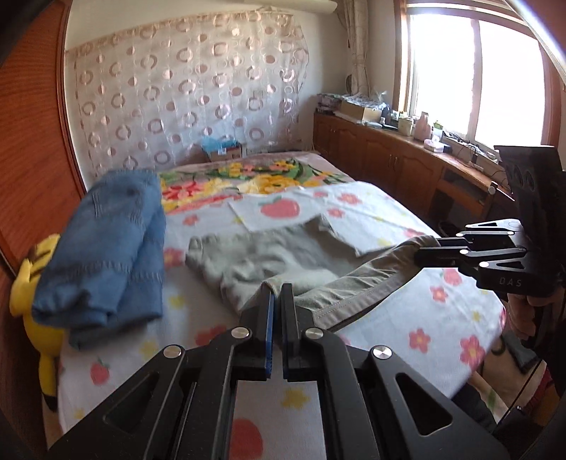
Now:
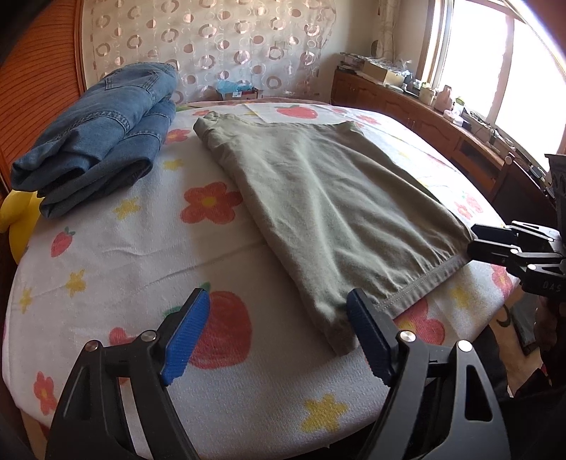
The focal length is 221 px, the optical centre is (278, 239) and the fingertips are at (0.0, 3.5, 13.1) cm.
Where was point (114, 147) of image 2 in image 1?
[123, 296]
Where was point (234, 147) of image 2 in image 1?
[227, 284]
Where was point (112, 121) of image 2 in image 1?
[115, 274]
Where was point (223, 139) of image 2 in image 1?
[216, 276]
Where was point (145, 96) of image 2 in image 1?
[136, 230]
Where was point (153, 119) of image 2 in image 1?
[148, 252]
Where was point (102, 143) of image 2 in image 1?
[113, 297]
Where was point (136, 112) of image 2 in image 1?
[132, 253]
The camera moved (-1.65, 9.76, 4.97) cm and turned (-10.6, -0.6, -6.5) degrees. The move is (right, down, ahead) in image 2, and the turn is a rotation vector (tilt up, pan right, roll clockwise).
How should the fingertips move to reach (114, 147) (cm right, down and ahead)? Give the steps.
Same point in image 1: (123, 296)
Lens distortion: too large to triangulate
Estimated depth ~ 15.9 cm
Right of the camera ~ -16.3 cm
Down from the camera ~ -9.1 cm
Offset = (right, down, depth) - fingertips = (-16.3, -9.1, 15.9) - (0.0, 3.5, 13.1) = (-16.3, -12.6, 2.8) cm
Between the fingers? no
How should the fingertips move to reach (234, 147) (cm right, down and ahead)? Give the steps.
Same point in image 1: (227, 284)
Lens distortion: too large to triangulate
Estimated depth ~ 20.1 cm
Right of the camera ~ -4.3 cm
Down from the camera ~ -9.0 cm
Offset = (right, down, depth) - fingertips = (-4.3, -9.0, 20.1) - (0.0, 3.5, 13.1) = (-4.3, -12.5, 7.0) cm
Between the fingers? no
